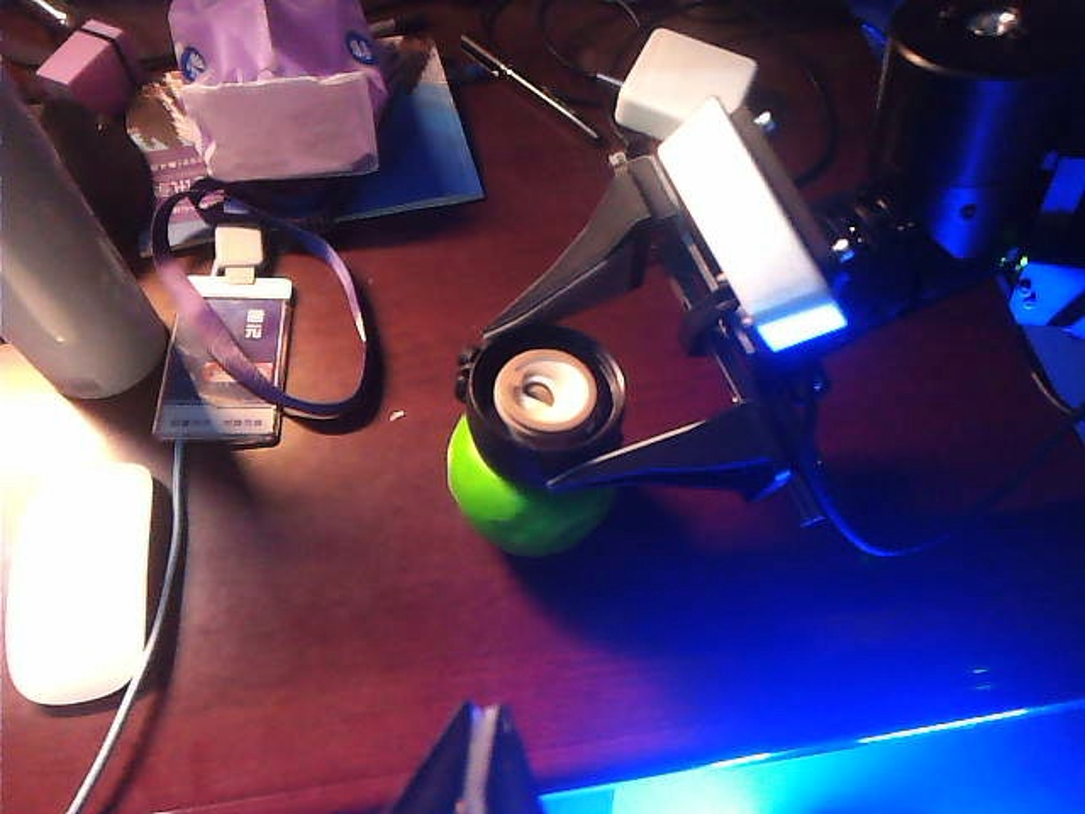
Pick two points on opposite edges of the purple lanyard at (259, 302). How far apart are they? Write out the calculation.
Physical span ≈ 9.5 cm
Endpoints: (210, 352), (323, 239)
Span in the image = √((323 - 210)² + (352 - 239)²) = 160 px
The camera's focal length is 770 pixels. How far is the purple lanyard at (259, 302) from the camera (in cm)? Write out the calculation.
Depth = focal length · physical span / span in the image = 770 · 9.5 / 160 = 45.7 cm
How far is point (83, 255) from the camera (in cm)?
35.0
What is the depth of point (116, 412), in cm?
41.2
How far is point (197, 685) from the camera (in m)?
0.346
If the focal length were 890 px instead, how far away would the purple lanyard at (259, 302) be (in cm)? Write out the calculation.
Depth = focal length · physical span / span in the image = 890 · 9.5 / 160 = 52.8 cm
